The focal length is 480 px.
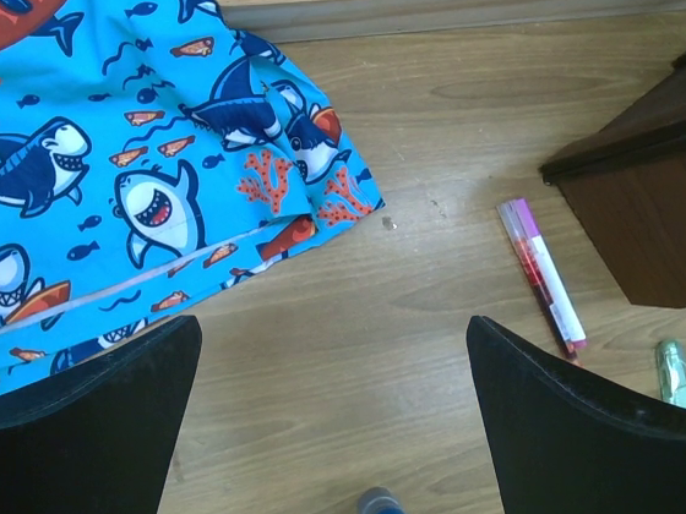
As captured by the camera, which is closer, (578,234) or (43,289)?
(43,289)

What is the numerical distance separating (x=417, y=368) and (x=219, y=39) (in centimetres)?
24.5

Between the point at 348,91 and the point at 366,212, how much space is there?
0.299 ft

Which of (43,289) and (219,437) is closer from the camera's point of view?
(43,289)

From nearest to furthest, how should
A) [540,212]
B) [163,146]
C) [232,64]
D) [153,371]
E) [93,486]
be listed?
1. [93,486]
2. [153,371]
3. [232,64]
4. [163,146]
5. [540,212]

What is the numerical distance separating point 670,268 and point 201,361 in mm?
322

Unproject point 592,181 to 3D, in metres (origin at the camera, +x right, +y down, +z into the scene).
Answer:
(0.175, -0.053, 0.332)

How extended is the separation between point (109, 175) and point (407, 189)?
197 mm

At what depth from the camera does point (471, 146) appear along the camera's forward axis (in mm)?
357

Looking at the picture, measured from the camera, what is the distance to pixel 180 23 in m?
0.266

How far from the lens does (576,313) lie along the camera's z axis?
0.366 meters

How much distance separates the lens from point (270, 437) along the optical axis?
31.7 cm

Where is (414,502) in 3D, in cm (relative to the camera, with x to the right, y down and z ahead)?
(5.1, 17.4, 33.4)

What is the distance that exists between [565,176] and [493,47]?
0.374 ft

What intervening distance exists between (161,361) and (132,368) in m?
0.016

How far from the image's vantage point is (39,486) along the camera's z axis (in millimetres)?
76

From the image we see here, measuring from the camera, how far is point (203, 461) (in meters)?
0.308

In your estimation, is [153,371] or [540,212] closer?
[153,371]

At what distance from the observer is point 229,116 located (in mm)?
290

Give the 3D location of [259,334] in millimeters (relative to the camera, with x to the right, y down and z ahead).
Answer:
(-56, 52, 319)

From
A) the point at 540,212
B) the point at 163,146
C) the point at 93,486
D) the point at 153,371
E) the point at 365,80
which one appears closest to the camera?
the point at 93,486

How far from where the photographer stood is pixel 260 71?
12.37 inches

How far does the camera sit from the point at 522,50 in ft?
1.213
